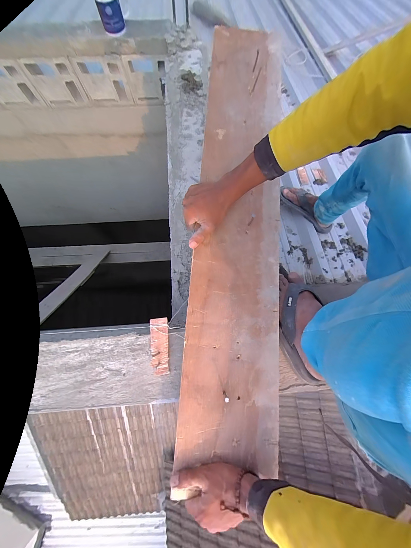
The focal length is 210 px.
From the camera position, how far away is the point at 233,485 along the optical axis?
0.314m

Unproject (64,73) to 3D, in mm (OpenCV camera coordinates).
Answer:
(-579, -824, 855)

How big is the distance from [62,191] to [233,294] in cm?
187.5

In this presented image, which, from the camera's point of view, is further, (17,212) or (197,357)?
(17,212)

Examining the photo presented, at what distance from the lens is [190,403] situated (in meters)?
0.368

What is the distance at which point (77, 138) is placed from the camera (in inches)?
47.60

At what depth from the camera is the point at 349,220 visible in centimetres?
87.9

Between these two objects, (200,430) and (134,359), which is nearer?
(200,430)

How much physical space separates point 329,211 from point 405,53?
58.6cm

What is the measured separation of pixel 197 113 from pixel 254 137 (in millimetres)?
390

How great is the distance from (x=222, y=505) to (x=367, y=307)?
0.372m

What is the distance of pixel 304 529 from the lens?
243 millimetres

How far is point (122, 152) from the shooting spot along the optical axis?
4.398ft

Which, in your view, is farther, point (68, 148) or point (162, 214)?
point (162, 214)

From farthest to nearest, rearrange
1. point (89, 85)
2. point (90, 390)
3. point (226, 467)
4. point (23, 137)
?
point (23, 137) > point (89, 85) > point (90, 390) > point (226, 467)

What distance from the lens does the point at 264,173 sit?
34.9 centimetres

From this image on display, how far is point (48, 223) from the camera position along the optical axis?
6.645 ft

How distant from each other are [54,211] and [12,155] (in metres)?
0.590

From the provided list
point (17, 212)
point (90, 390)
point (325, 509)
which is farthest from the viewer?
point (17, 212)

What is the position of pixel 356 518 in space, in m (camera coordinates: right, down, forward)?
(0.174, 0.282, 0.240)

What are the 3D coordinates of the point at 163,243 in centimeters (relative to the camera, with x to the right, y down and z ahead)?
(-41.8, -30.2, 205.2)

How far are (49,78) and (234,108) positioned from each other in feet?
3.050

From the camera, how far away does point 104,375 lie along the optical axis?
0.437 meters
